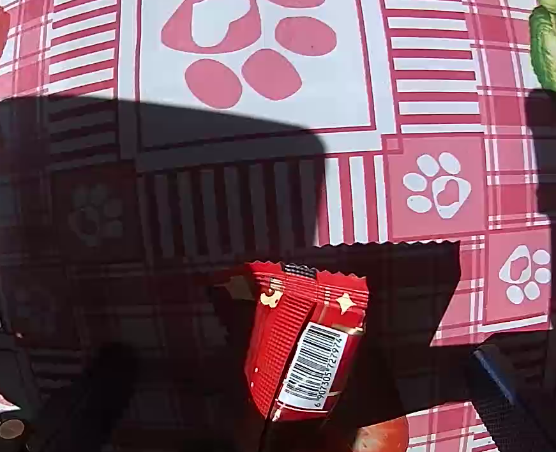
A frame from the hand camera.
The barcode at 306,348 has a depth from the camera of 3 inches.
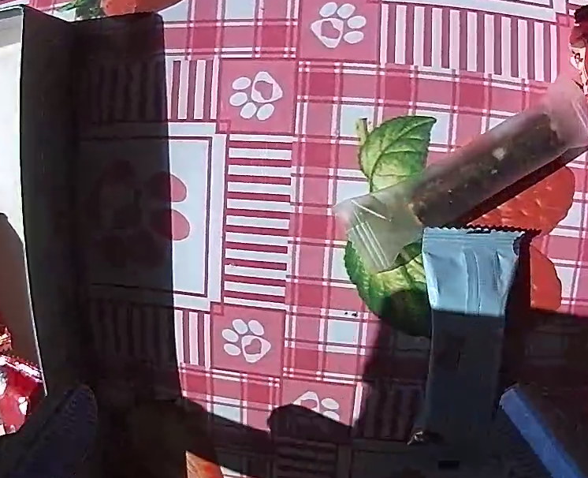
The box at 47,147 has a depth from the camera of 7 inches.
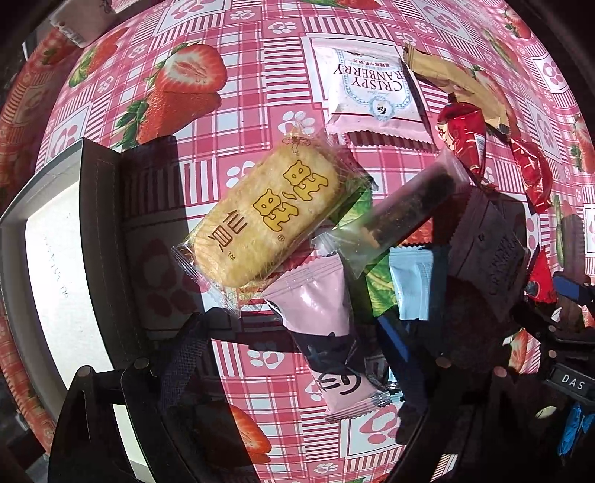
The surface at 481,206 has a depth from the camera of 4 inches.
